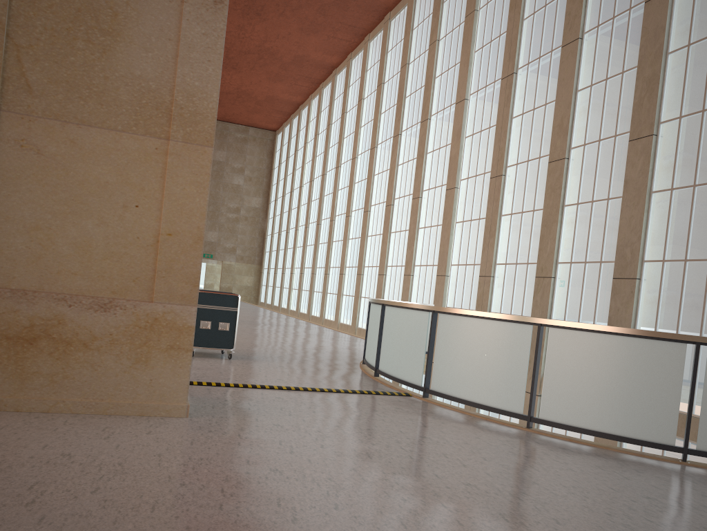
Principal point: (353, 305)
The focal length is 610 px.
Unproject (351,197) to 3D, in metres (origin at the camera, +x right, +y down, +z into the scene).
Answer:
(-0.14, -6.48, 36.65)

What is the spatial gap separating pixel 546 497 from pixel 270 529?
119 inches

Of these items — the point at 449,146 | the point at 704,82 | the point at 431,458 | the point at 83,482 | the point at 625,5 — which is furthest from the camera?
the point at 449,146

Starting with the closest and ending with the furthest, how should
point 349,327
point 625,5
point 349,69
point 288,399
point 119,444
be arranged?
point 119,444, point 288,399, point 625,5, point 349,327, point 349,69

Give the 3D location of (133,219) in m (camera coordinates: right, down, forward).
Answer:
(-2.76, -1.08, 7.67)

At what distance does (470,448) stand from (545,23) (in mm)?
16709

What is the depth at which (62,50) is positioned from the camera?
7.32m

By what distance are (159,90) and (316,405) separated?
512 centimetres

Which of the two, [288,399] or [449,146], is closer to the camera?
[288,399]

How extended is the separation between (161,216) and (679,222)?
11722mm

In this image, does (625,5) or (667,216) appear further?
(625,5)

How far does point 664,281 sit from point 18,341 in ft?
43.5

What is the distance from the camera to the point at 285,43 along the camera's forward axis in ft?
129

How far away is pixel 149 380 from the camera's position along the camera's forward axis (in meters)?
7.81

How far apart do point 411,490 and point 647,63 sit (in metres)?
13.8

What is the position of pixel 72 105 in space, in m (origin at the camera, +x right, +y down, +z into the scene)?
(-3.39, -2.42, 7.38)

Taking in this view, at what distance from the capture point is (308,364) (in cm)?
1493

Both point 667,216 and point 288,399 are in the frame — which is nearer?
point 288,399

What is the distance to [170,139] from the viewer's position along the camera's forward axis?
7742mm

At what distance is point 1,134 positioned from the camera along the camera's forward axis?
7159 millimetres

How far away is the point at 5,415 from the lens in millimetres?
7102

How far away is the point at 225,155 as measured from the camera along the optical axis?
60.6 m

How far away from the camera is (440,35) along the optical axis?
27172 mm
